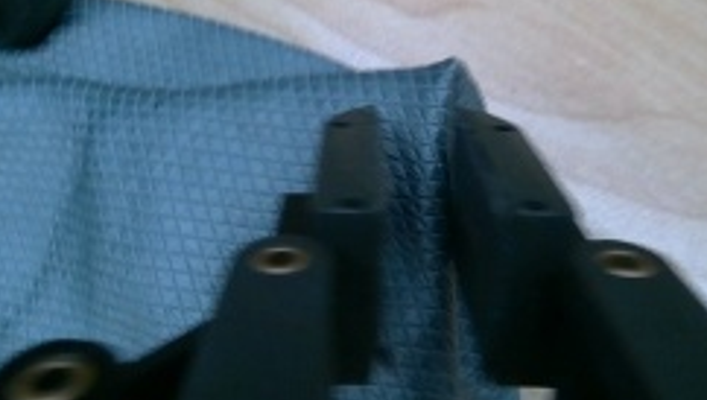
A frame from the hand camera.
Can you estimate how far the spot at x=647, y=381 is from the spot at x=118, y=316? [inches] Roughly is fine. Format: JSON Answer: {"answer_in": 4}
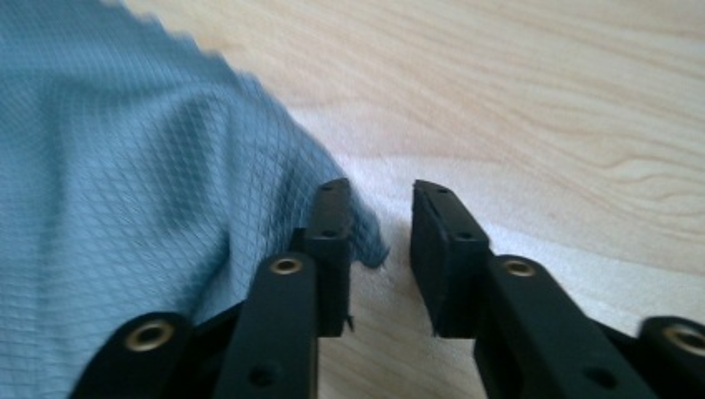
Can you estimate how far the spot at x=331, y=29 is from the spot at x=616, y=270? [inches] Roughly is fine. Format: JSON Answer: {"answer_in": 5}
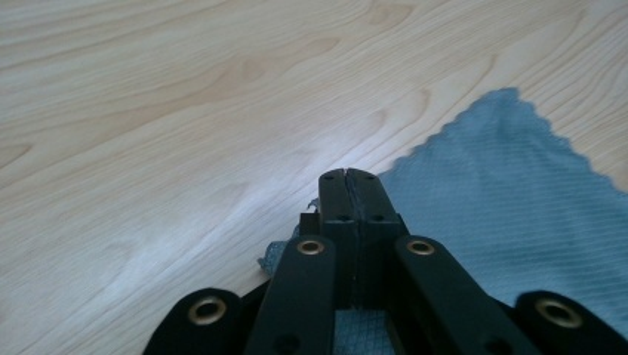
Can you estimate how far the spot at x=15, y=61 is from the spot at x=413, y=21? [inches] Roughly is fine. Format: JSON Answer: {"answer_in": 9}
